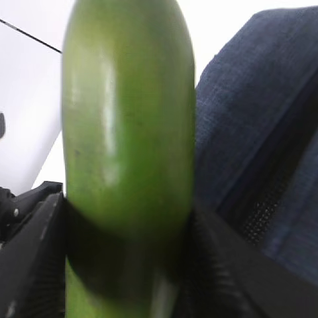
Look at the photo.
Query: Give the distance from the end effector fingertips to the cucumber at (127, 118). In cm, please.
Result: 5.1 centimeters.
